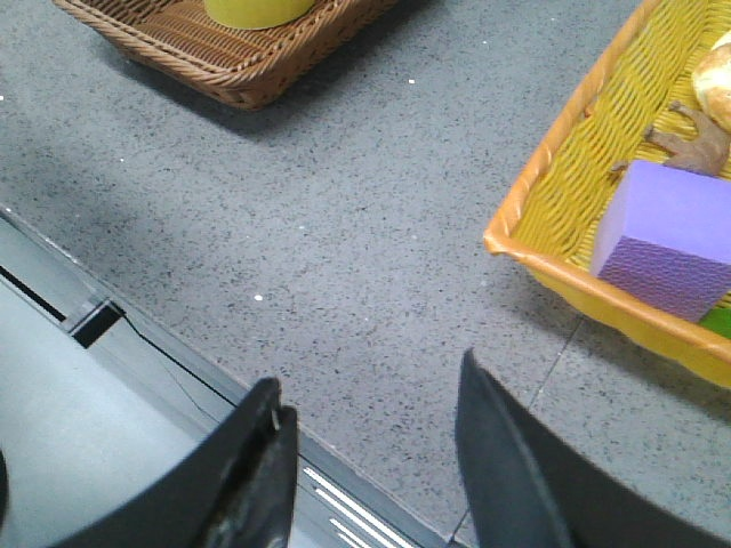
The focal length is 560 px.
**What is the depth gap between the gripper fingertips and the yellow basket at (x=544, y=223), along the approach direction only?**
Roughly 21.8 cm

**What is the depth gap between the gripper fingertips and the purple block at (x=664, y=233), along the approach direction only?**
Roughly 17.5 cm

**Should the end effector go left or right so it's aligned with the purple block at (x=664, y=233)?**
Right

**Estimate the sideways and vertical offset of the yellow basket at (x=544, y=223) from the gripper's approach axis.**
Right by 10.1 cm, then down by 2.4 cm

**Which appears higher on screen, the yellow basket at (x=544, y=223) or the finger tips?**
The yellow basket at (x=544, y=223)

